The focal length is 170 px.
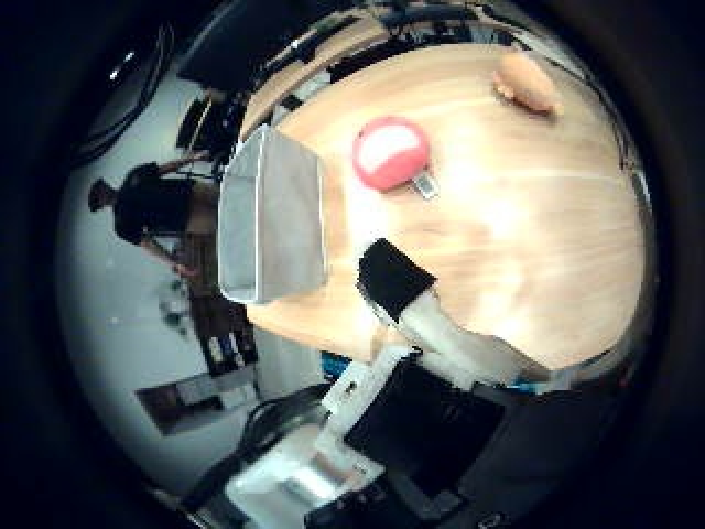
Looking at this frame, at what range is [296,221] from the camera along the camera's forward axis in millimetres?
299

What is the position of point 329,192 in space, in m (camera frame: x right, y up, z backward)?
(-0.049, 0.150, -0.354)

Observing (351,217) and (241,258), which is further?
(241,258)

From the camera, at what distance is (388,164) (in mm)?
203

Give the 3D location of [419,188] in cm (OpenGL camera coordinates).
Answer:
(10.8, 11.4, -24.0)

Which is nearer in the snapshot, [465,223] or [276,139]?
[465,223]

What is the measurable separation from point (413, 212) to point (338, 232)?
15.5 cm

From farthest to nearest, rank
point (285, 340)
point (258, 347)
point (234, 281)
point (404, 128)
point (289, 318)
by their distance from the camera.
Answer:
point (258, 347), point (285, 340), point (289, 318), point (234, 281), point (404, 128)

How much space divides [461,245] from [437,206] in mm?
72

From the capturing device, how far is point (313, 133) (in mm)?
383

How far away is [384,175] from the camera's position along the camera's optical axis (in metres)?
0.220

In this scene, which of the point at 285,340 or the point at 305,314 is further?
the point at 285,340

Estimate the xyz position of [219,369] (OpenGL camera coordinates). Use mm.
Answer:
(-1945, -1607, -1723)

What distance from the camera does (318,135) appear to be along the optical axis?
374 mm

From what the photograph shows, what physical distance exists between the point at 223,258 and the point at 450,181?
521 mm

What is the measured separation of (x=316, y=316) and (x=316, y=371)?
152.0cm

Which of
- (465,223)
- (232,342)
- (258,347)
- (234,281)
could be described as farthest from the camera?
(258,347)

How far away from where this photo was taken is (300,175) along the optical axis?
12.34 inches

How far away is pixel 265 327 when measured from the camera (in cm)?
52.9

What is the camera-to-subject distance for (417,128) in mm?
183

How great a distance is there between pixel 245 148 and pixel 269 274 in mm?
318

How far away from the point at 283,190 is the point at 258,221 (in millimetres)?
82

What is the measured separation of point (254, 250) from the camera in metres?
0.437
